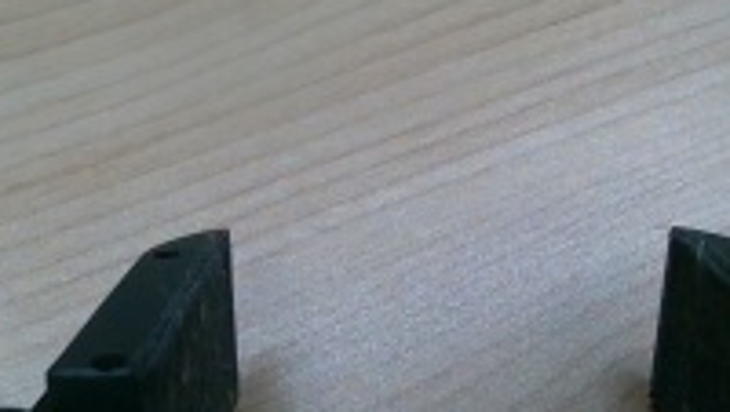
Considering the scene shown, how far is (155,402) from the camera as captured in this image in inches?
2.65

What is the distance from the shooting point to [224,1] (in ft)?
0.502

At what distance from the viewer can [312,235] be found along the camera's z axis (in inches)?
4.88

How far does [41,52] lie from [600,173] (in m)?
0.102

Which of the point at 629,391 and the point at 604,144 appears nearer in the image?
the point at 629,391

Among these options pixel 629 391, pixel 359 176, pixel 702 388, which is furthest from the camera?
pixel 359 176

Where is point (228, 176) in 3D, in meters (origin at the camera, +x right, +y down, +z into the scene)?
(-0.022, -0.005, 0.131)

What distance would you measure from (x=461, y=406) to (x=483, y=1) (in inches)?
3.10

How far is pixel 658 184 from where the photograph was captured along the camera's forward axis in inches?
5.00

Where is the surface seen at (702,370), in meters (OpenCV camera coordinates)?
(0.036, 0.017, 0.083)

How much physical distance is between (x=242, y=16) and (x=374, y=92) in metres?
0.031

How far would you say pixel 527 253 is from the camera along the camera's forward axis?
0.397 feet

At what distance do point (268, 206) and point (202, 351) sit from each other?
4.8 cm

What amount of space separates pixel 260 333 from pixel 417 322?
2.3cm

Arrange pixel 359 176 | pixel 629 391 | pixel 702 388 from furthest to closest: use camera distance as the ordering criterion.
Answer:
pixel 359 176, pixel 629 391, pixel 702 388

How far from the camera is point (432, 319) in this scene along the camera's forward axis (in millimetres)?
116

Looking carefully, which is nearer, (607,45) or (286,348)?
(286,348)

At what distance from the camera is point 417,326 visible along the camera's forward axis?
0.115 m

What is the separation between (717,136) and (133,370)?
105mm

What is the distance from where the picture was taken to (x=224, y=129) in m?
0.136

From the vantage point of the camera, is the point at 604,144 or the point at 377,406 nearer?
the point at 377,406

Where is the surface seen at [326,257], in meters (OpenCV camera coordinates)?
(-0.006, 0.008, 0.122)

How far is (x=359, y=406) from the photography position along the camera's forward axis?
0.109m
